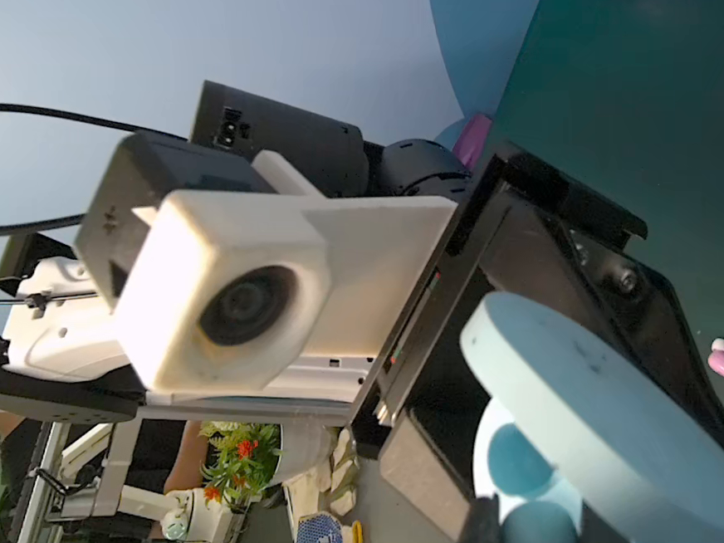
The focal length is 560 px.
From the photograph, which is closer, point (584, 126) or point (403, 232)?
point (403, 232)

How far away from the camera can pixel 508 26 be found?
2.382 feet

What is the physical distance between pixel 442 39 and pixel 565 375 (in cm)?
71.6

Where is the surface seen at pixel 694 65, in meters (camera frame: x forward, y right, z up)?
(0.439, 0.300, 0.175)

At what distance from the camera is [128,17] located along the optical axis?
0.678m

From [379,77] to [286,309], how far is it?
663mm

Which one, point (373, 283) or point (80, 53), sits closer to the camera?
point (373, 283)

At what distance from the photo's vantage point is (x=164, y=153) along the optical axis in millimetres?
145

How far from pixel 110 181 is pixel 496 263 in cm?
9.3

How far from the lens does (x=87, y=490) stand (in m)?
0.967

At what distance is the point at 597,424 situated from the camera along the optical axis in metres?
0.079

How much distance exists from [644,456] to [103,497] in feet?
3.302

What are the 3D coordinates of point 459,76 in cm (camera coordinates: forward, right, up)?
(75.2, 13.6, 25.4)

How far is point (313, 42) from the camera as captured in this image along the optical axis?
718 millimetres

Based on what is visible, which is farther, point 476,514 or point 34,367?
point 34,367

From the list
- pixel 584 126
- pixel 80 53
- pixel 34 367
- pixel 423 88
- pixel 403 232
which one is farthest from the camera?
pixel 423 88

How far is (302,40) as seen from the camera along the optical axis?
0.714 m

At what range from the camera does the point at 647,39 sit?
1.641 feet

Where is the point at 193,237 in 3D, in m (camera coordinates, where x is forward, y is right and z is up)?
(0.120, -0.030, 0.007)

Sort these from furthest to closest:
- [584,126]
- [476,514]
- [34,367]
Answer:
1. [584,126]
2. [34,367]
3. [476,514]

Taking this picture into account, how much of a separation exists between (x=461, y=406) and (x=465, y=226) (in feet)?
0.162

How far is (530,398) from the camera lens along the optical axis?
85mm

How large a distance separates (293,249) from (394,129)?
2.238 ft
